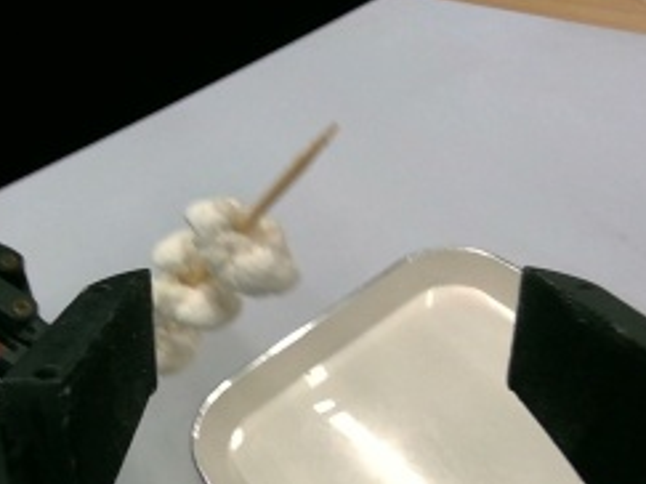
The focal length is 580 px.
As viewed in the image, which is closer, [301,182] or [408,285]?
[408,285]

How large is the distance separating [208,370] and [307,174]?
157mm

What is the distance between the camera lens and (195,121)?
1.559 feet

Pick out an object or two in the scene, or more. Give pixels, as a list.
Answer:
- marshmallows (219, 275)

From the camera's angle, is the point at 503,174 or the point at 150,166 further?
the point at 150,166

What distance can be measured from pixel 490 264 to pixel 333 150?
0.166 m

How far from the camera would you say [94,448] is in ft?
0.246

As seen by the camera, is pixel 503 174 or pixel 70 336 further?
pixel 503 174

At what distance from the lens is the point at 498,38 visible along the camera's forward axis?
45.4cm

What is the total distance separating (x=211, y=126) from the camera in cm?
45.8

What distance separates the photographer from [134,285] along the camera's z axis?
9.4 centimetres

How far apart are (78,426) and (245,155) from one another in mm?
349

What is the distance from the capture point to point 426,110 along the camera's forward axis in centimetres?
39.5

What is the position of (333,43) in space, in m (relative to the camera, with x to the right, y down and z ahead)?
(0.009, -0.178, 0.532)

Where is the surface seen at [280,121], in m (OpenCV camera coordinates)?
(-0.033, -0.090, 0.437)

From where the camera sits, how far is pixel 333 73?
48.3 cm

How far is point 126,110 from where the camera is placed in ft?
3.248

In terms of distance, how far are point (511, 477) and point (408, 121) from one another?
0.255m
